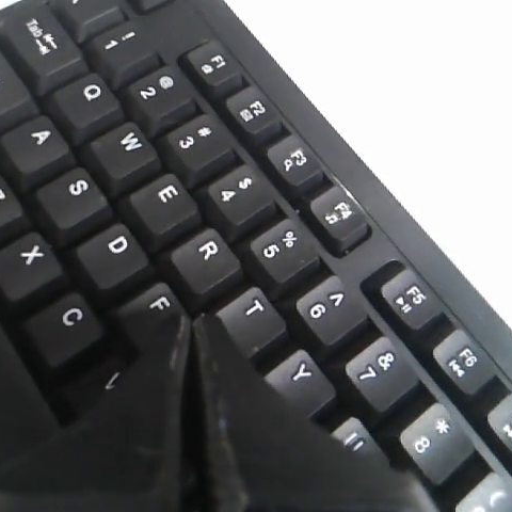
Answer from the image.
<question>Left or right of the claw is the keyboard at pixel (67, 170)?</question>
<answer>Left.</answer>
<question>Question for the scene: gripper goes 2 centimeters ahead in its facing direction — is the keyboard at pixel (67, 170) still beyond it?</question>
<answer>Yes.</answer>
